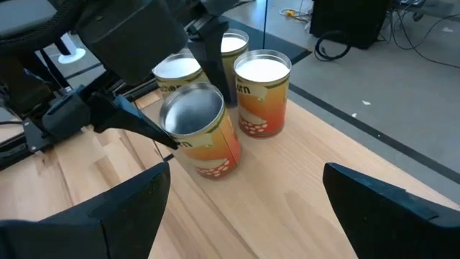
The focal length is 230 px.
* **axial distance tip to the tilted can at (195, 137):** 0.109 m
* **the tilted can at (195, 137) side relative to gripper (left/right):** left
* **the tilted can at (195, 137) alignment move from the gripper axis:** left: 0.042 m, down: 0.028 m
